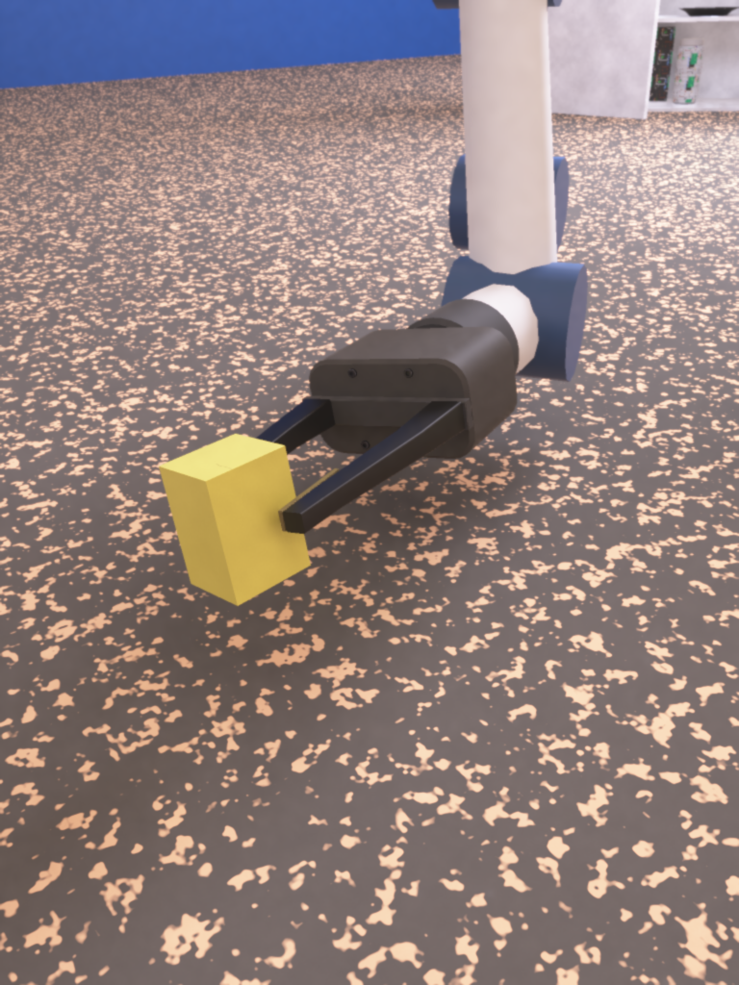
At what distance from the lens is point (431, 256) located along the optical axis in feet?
3.567

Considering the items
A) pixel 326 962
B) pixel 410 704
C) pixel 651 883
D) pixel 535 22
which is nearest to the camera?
pixel 326 962

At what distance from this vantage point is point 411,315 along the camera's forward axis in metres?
0.892

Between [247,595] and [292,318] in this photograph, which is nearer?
[247,595]

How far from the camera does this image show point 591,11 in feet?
6.965

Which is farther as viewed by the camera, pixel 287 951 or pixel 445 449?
pixel 445 449

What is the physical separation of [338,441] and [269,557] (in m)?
0.145

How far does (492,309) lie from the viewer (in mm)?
545

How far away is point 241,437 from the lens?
0.393m

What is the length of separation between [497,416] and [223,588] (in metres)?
0.190

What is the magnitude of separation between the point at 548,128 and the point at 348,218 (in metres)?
0.703

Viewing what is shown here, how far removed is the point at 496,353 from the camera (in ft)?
1.589

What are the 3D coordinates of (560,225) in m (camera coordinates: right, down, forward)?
(0.161, -0.225, 0.768)

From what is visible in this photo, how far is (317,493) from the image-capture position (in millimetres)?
381

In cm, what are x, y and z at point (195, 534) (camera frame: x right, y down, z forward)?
(-7.1, 1.7, 37.5)

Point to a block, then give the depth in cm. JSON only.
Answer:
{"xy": [234, 517], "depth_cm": 36.3}

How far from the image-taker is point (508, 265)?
59.4cm

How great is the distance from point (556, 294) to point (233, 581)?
316 mm
